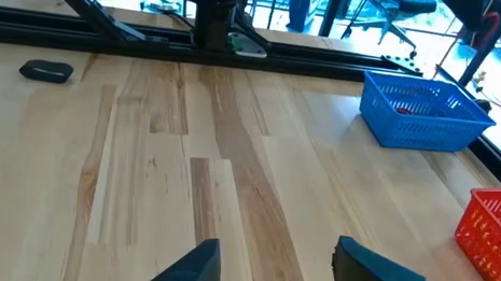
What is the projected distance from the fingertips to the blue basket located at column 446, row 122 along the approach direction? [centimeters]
The blue basket located at column 446, row 122: 34.4 centimeters.

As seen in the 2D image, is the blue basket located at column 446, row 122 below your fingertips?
No.

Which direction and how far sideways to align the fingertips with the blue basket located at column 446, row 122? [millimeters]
Approximately 236 millimeters right.

